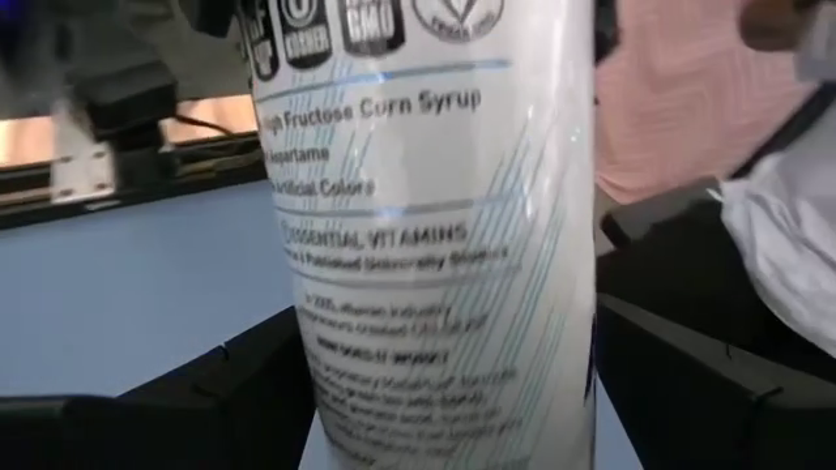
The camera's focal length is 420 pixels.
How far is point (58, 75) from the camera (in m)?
0.385
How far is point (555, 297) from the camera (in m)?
0.069
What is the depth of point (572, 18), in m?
0.063
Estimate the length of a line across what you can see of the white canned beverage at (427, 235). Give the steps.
Physical size ≈ 5.3 cm
Endpoints: (282, 235), (591, 235)
Size in pixels = 591 - 282 = 309 px
